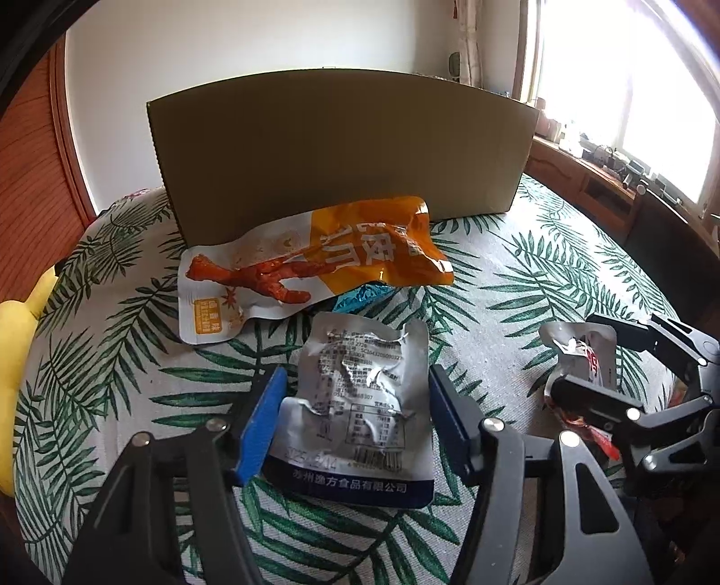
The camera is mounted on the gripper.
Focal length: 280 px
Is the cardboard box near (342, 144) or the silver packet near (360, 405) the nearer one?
The silver packet is nearer.
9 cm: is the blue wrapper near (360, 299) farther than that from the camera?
Yes
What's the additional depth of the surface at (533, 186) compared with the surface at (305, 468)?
The surface at (533, 186) sits 25.9 cm further back.
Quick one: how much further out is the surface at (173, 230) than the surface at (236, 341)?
About 7.3 cm further away.
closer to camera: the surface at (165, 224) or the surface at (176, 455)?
The closer one is the surface at (176, 455).
